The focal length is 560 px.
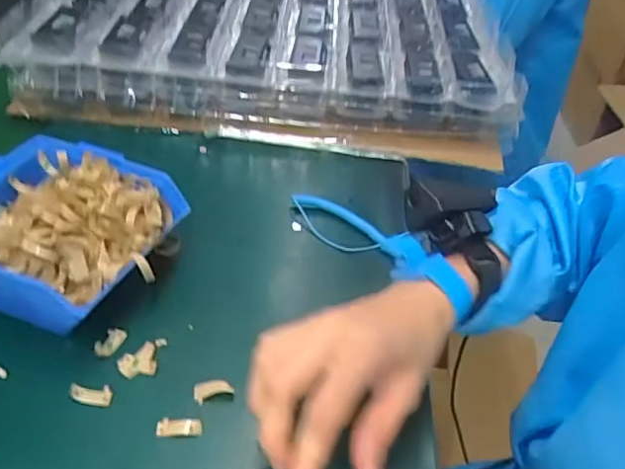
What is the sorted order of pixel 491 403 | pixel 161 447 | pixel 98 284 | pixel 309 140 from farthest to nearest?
pixel 491 403 → pixel 309 140 → pixel 98 284 → pixel 161 447

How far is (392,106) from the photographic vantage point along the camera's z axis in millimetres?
562

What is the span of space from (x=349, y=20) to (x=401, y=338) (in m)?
0.480

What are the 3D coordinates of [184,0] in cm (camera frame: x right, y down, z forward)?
(-15.1, -28.0, 68.6)

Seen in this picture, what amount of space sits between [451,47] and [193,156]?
303mm

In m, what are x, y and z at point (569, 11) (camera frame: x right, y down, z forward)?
(0.403, -0.352, 0.841)

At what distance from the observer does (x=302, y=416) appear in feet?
0.934

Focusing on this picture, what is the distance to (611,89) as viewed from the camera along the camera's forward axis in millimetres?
1596

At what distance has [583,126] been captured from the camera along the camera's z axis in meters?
1.715

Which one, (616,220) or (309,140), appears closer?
(616,220)

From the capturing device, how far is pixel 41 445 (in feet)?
1.104

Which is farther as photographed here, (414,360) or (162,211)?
(162,211)

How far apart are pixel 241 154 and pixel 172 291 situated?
0.610 feet

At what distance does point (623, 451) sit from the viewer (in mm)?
250

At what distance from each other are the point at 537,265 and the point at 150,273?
0.267 m

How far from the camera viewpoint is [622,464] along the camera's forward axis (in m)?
0.248

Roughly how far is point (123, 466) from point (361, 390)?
149mm

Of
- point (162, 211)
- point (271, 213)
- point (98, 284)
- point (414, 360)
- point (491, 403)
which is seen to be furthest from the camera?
point (491, 403)

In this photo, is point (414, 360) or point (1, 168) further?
point (1, 168)

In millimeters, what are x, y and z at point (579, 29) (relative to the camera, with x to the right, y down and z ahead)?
(433, -335, 868)

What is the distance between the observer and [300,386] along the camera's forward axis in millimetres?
286

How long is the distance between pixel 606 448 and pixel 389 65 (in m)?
0.469

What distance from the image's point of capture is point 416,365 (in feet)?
1.004
